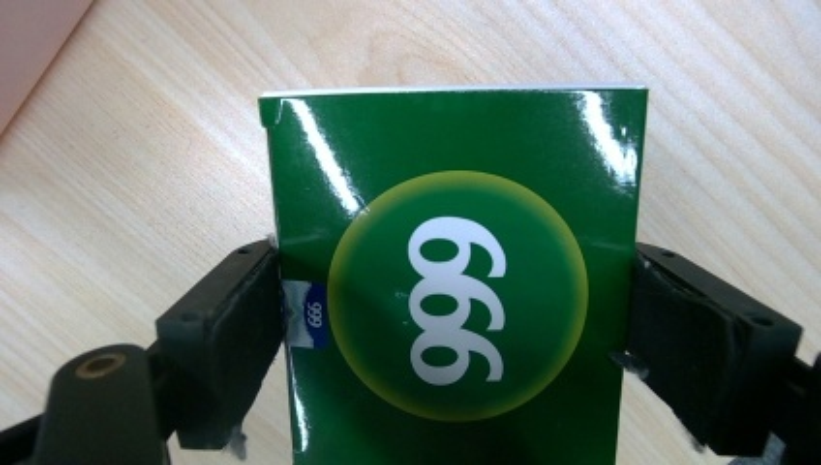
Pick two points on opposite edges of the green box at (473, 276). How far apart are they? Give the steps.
Actual size ≈ 7.0 cm
Endpoints: (283, 276), (628, 276)
Size in the image = 628 − 283 = 345 px
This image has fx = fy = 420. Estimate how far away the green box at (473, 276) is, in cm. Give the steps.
Depth = focal length × actual size / size in the image = 420 × 7.0 / 345 = 8.5 cm
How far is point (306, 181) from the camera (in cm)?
8.3
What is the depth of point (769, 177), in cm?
15.4
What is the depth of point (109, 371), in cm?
6.2
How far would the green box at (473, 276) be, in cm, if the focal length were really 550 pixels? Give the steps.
Depth = focal length × actual size / size in the image = 550 × 7.0 / 345 = 11.2 cm
